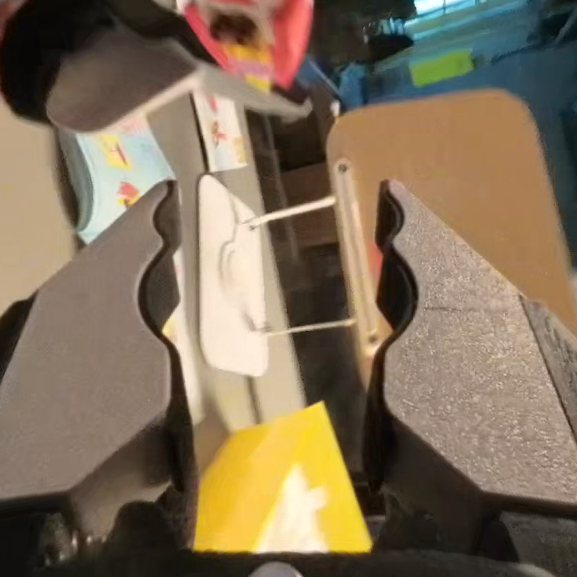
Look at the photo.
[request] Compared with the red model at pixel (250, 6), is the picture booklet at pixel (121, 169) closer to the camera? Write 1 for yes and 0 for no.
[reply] 0
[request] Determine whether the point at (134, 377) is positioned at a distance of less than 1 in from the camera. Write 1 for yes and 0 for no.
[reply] 0
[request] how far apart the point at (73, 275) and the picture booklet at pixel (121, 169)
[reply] 13.8 in
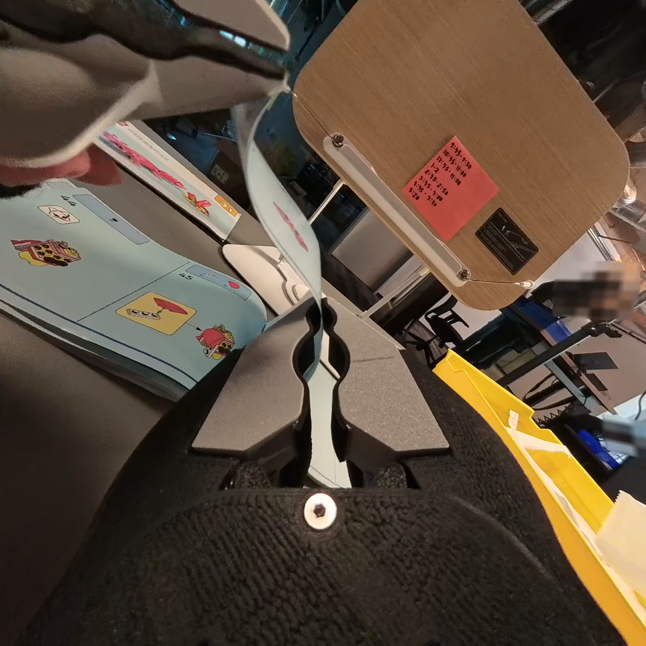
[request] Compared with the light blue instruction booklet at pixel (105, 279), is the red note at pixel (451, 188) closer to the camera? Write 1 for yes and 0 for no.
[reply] 0
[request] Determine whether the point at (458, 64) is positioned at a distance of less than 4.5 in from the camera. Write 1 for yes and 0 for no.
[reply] 0
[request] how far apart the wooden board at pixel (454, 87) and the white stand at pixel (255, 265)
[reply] 11.2 in
